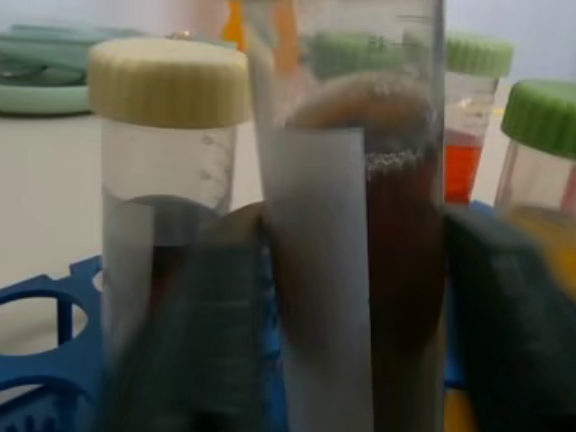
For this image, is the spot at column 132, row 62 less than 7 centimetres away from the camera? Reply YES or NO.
NO
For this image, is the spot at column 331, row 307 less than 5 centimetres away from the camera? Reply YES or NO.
NO
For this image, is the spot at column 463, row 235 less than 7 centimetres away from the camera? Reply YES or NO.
NO
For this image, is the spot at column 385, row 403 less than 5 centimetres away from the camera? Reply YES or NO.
NO
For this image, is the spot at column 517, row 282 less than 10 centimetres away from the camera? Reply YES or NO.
YES
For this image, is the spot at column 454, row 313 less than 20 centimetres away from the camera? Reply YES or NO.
YES
